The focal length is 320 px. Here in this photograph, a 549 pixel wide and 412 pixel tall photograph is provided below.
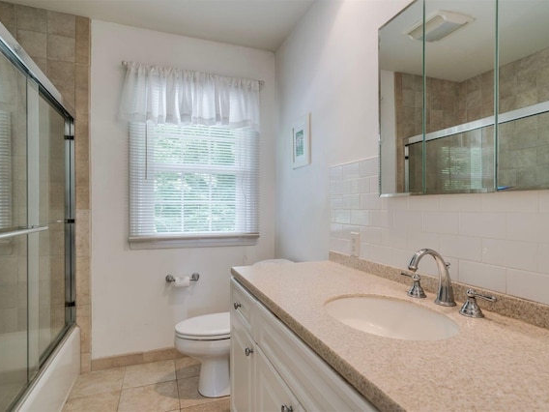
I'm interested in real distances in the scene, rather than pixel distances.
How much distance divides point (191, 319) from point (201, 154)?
1238mm

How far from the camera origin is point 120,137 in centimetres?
235

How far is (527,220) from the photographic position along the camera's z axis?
0.86 m

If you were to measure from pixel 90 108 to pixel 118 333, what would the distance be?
163 cm

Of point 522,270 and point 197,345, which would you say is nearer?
point 522,270

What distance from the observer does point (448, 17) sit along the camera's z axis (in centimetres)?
112

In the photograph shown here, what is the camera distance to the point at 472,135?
1024 mm

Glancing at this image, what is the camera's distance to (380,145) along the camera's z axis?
1.41 m

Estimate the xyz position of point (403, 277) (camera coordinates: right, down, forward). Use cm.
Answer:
(53, 29, 128)

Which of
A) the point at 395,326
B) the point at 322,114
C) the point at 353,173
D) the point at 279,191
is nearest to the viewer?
the point at 395,326

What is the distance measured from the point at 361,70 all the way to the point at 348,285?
3.44ft

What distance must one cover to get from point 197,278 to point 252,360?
1322 mm

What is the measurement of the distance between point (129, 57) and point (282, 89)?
117 cm

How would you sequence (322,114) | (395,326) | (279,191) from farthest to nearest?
(279,191)
(322,114)
(395,326)

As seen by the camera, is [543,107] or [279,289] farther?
[279,289]

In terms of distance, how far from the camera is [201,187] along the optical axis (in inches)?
100.0

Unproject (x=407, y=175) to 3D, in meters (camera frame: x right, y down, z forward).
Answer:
(0.54, -0.12, 1.28)

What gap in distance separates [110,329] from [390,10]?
8.57 ft

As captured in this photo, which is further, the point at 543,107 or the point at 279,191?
the point at 279,191

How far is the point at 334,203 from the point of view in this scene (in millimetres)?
1805

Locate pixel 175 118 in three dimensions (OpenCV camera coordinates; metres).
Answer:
(-0.74, -0.66, 2.40)

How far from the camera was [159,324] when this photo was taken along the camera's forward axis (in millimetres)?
2436

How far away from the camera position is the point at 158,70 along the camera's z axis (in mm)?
2377
